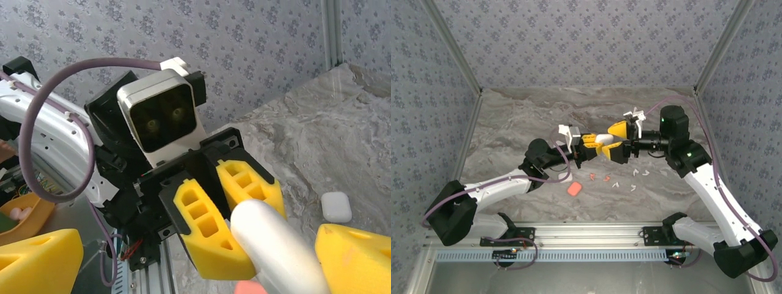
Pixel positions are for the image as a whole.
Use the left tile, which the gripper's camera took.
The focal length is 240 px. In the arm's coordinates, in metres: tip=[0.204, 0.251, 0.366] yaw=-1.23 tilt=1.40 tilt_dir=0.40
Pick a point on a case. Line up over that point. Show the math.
Case: pixel (275, 248)
Going straight down, the gripper lands at: (228, 282)
Gap right in the picture ≈ 0.027 m
Gap up in the picture ≈ 0.002 m
Picture right, in the arm's axes = (cos(yaw), sin(yaw)) = (cos(-1.23), sin(-1.23)) = (0.334, -0.942)
Picture up, in the arm's axes = (-sin(yaw), cos(yaw)) = (0.942, 0.334)
Move = gap right × picture right + gap up × picture up = 0.027 × (0.334, -0.942) + 0.002 × (0.942, 0.334) = (0.011, -0.025) m
New position = tip + move = (0.204, 0.251) + (0.011, -0.025) = (0.215, 0.226) m
Length of the move = √(0.011² + (-0.025)²) = 0.027 m
Lined up to begin with (within 0.02 m)? 0.027 ≥ 0.02, so no
